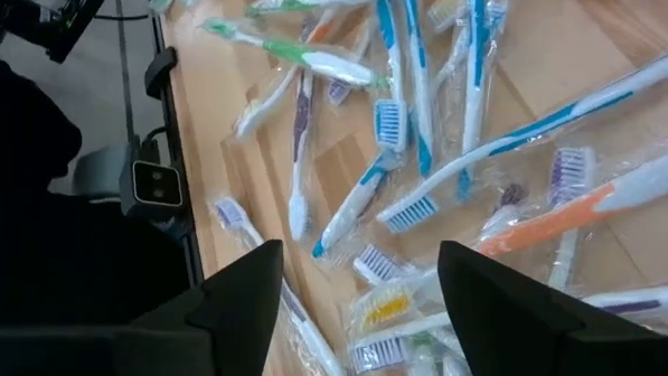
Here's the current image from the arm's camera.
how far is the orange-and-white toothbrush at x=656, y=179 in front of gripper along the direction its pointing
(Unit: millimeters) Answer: 46 mm.
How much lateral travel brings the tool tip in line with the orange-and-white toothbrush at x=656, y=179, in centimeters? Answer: Right: 12.5 cm.
